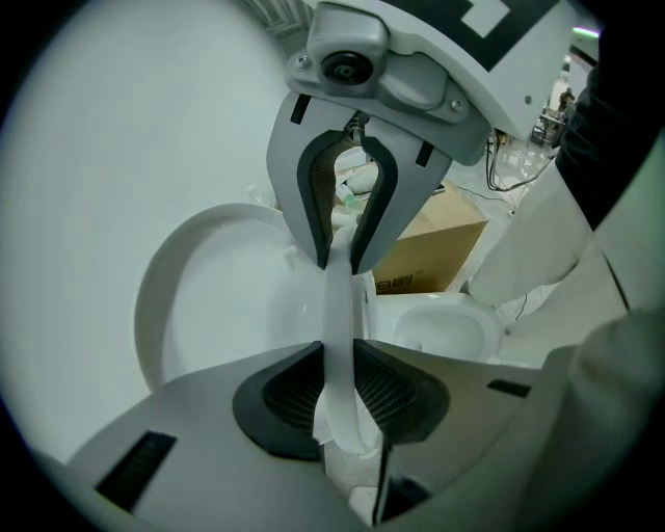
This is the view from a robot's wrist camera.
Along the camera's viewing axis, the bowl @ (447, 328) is 559 mm out.
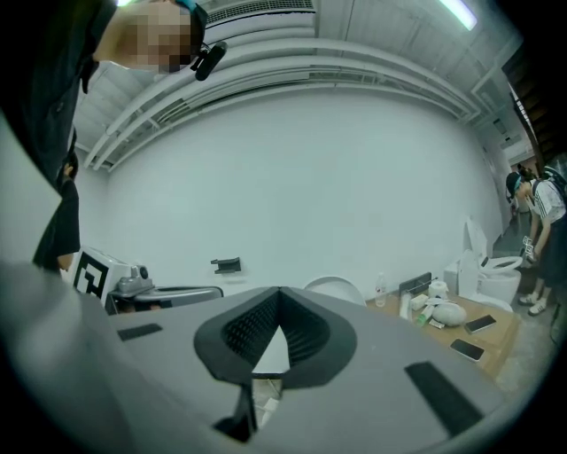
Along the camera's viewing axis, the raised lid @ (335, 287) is 584 mm out.
